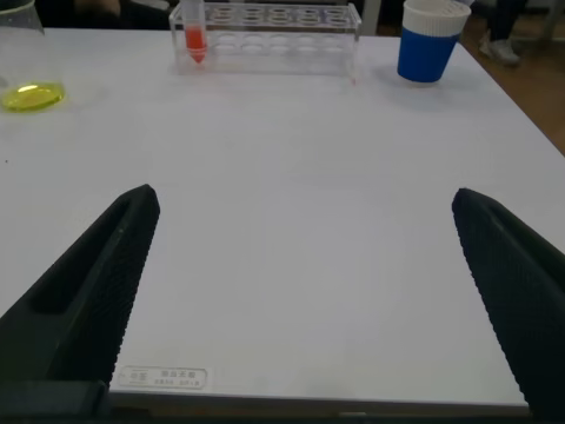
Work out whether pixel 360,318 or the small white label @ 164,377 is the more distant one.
pixel 360,318
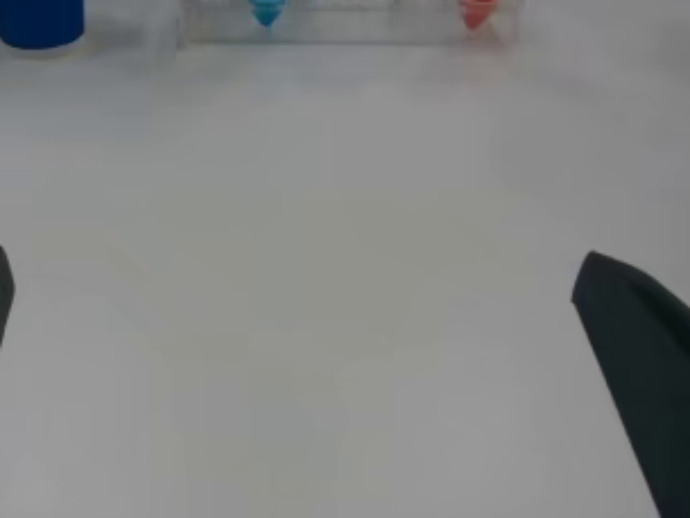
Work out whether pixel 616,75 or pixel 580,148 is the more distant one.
pixel 616,75
